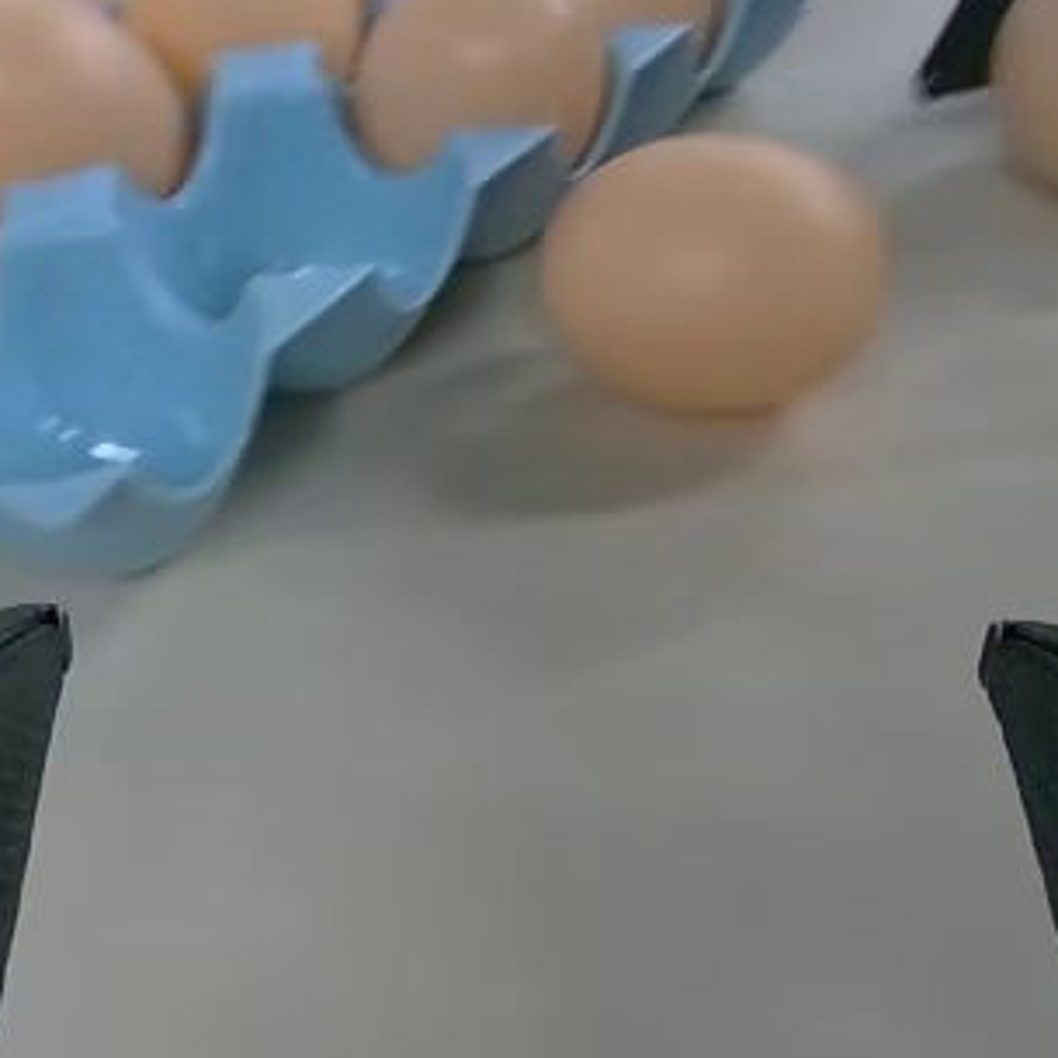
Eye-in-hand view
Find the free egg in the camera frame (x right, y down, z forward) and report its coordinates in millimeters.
38, -41, 186
